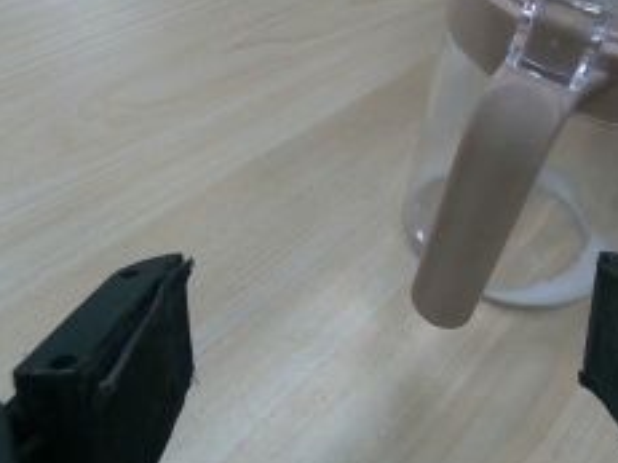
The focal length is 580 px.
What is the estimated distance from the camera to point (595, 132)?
0.137m

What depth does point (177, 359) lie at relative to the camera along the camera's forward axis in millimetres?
93

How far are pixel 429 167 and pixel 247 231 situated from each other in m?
0.067

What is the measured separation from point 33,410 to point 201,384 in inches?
4.05

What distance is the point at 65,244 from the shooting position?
7.73 inches

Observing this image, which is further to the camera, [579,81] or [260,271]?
[260,271]

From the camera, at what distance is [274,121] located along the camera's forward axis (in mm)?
252

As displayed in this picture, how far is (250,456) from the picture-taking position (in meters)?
0.152

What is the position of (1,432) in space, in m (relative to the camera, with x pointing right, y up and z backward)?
(-0.032, -0.021, -0.063)

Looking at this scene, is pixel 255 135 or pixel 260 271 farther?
pixel 255 135

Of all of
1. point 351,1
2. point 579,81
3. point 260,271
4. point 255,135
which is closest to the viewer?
point 579,81

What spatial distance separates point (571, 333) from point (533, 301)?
17mm

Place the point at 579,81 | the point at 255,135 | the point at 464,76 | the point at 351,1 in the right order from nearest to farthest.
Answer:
the point at 579,81 → the point at 464,76 → the point at 255,135 → the point at 351,1

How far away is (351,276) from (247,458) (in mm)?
70

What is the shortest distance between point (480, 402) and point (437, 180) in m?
0.068

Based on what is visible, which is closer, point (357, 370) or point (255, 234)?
point (357, 370)

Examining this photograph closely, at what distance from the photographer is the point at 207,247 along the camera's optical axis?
200 mm

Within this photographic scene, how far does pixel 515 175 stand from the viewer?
121 millimetres

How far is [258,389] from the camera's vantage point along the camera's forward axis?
0.165 metres

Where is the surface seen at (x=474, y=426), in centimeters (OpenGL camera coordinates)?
(4.7, -5.6, -16.1)

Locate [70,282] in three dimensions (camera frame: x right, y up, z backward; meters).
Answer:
(-0.074, -0.016, -0.186)

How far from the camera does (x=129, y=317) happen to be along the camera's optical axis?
0.078m

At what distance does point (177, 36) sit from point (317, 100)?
83 millimetres
